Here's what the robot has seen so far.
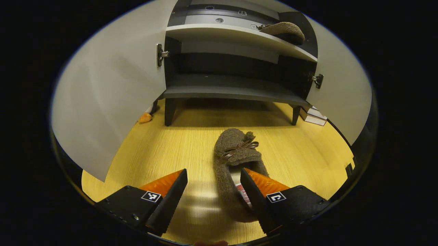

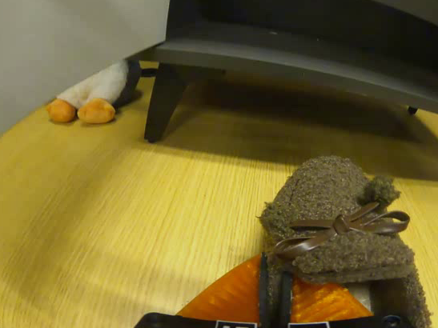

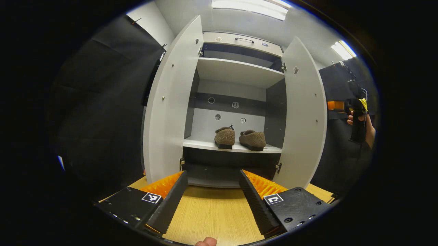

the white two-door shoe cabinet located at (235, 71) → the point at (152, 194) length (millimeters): 626
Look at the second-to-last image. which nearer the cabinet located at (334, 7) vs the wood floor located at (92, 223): wood floor
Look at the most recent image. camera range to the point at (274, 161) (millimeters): 478
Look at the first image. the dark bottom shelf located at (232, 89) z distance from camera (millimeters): 258
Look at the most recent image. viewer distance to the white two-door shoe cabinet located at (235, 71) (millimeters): 526
